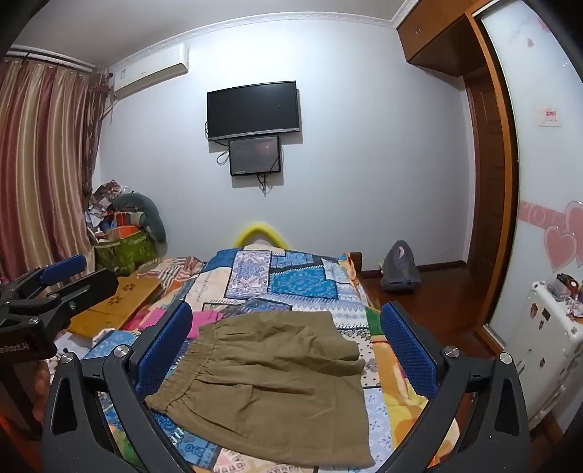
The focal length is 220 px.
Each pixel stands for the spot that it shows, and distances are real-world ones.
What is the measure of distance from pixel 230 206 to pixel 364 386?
66.02 inches

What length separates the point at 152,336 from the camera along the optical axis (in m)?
0.078

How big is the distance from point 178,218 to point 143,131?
0.952 metres

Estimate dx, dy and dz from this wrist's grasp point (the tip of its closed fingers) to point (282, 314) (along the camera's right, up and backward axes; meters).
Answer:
(-0.007, -0.168, -0.482)

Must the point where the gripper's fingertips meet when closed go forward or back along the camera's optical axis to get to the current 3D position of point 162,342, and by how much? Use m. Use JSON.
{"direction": "back", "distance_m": 0.049}

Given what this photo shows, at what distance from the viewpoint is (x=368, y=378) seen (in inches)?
15.95

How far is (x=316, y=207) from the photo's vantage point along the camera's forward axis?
180.0 cm

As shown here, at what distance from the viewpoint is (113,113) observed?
1.570 m

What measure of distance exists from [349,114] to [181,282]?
68.00 inches

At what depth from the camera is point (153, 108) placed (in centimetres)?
157.8

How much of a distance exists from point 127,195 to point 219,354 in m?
1.912

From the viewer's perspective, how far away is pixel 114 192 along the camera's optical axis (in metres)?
1.694

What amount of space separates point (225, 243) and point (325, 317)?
146.1 cm

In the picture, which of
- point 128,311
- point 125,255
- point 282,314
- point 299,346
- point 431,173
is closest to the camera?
point 299,346

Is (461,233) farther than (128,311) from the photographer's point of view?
Yes

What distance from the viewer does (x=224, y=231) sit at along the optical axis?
6.180 ft

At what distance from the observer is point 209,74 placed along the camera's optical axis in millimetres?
1484

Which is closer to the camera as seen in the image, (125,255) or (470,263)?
(125,255)

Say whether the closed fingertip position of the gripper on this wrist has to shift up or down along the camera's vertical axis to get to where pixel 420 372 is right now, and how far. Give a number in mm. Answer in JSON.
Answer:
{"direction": "down", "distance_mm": 19}

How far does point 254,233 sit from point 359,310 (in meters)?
1.336

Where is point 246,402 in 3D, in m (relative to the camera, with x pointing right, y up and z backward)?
(-0.061, -0.257, -0.289)

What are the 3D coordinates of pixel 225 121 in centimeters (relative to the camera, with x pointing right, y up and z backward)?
(-47.3, 94.9, -155.6)

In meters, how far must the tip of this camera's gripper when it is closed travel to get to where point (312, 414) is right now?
0.306

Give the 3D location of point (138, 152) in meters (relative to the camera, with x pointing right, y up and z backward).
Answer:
(-1.401, 0.850, -1.699)

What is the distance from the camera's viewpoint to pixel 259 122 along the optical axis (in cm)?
155.2

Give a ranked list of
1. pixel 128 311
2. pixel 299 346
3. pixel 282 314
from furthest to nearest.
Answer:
pixel 128 311 > pixel 282 314 > pixel 299 346

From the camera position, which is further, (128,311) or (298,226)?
(298,226)
